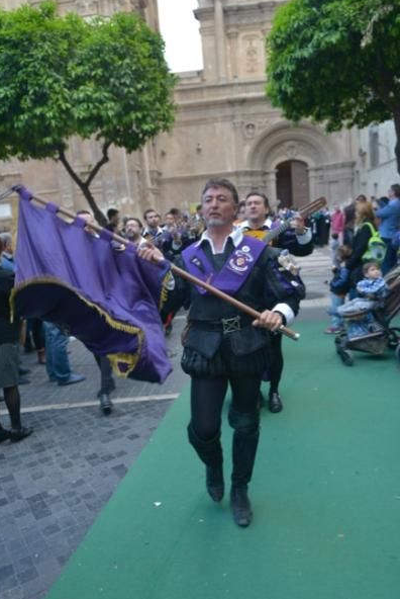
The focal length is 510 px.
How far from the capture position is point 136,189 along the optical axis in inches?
872

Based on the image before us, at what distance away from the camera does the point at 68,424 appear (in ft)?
17.4

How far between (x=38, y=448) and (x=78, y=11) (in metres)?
19.7

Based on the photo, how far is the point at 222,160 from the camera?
28.7 metres

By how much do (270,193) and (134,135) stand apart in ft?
57.6

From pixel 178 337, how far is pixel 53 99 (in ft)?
18.7

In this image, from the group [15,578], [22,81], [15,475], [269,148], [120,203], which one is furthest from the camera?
[269,148]

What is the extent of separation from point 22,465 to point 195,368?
7.54 feet

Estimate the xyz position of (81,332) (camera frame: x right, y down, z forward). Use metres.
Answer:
(-0.83, 0.23, 3.58)

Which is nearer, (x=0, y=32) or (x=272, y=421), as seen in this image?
(x=272, y=421)

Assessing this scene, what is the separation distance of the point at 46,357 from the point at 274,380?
3.25 metres

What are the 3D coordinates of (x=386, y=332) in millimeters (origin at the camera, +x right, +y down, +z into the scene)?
(2316, 406, 6364)

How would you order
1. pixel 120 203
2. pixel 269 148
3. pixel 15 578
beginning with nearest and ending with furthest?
pixel 15 578
pixel 120 203
pixel 269 148

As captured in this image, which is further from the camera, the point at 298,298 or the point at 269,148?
the point at 269,148

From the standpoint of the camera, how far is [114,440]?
481 centimetres

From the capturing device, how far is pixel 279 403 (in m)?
5.14

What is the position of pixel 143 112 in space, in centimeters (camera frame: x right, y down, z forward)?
(-128, -426, 1150)

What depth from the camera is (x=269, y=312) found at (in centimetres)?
297

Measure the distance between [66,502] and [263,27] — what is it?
30246 mm

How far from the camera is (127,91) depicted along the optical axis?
1118cm

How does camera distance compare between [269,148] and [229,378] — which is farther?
[269,148]

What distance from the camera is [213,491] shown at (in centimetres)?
359

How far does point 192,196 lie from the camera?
29173 mm
